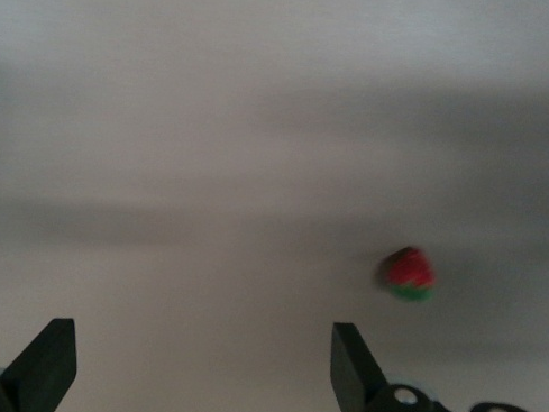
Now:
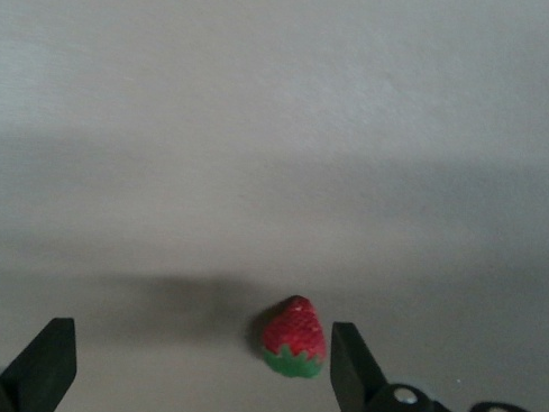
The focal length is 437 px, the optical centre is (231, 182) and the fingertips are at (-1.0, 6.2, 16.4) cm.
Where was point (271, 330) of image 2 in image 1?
[396, 270]
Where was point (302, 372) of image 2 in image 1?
[421, 297]
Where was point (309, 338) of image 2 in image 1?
[426, 275]
